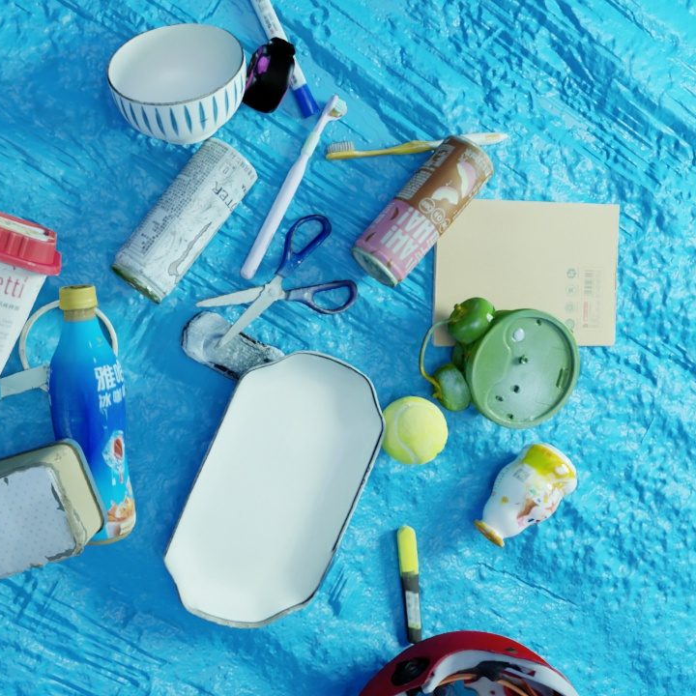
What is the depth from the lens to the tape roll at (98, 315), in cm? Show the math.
Opposite edges: (19, 359), (108, 317)
Actual size across the view ≈ 8.7 cm
Size in the image = √((108 − 19)² + (359 − 317)²) = 98 px
Focal length ≈ 890 px
Depth = focal length × actual size / size in the image = 890 × 8.7 / 98 = 79.0 cm
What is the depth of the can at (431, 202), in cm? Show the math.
Opposite edges: (479, 145), (368, 274)
Actual size across the view ≈ 15.9 cm
Size in the image = √((479 − 368)² + (274 − 145)²) = 170 px
Depth = focal length × actual size / size in the image = 890 × 15.9 / 170 = 83.2 cm
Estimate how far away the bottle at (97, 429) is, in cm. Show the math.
Opposite edges: (76, 285), (100, 543)
Actual size across the view ≈ 22.0 cm
Size in the image = √((100 − 76)² + (543 − 285)²) = 259 px
Depth = focal length × actual size / size in the image = 890 × 22.0 / 259 = 75.6 cm
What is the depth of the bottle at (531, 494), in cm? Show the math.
Opposite edges: (483, 535), (564, 454)
Actual size across the view ≈ 11.3 cm
Size in the image = √((564 − 483)² + (535 − 454)²) = 115 px
Depth = focal length × actual size / size in the image = 890 × 11.3 / 115 = 87.5 cm
